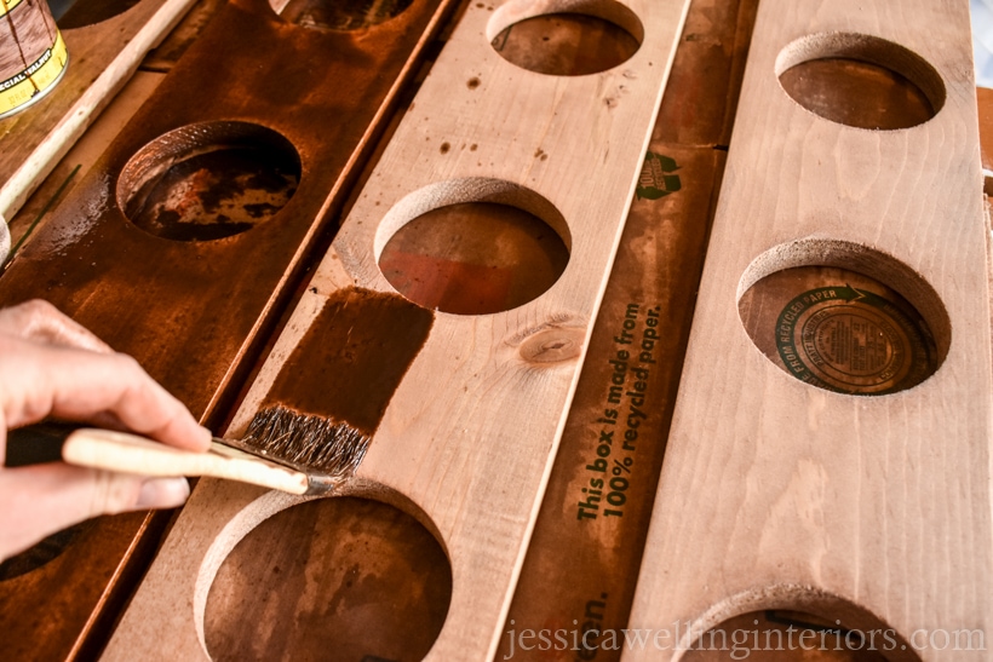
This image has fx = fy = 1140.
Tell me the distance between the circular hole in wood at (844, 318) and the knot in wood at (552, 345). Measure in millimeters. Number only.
149

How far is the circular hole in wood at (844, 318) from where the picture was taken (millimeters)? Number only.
556

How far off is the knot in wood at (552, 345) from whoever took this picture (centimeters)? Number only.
52.0

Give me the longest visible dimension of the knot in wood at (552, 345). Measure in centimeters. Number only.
2.9

